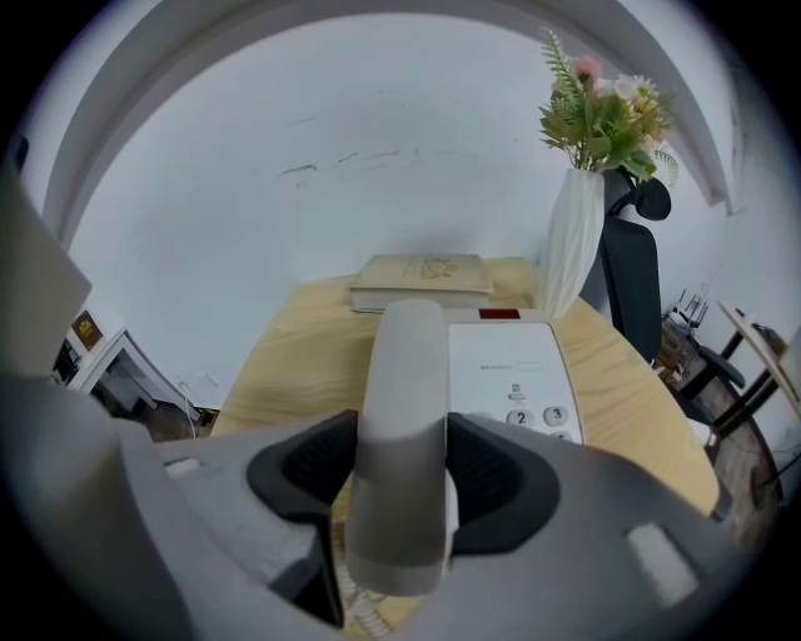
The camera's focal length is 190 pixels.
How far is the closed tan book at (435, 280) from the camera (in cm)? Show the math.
Real span ≈ 22.3 cm
Edges: (349, 285), (489, 278)
Span in the image = sqrt((489 - 349)^2 + (285 - 278)^2) = 140 px
Distance from the camera = focal length * real span / span in the image = 190 * 22.3 / 140 = 30.3 cm
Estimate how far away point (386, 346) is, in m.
0.119
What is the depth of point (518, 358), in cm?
14.0
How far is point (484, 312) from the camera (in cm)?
17.0
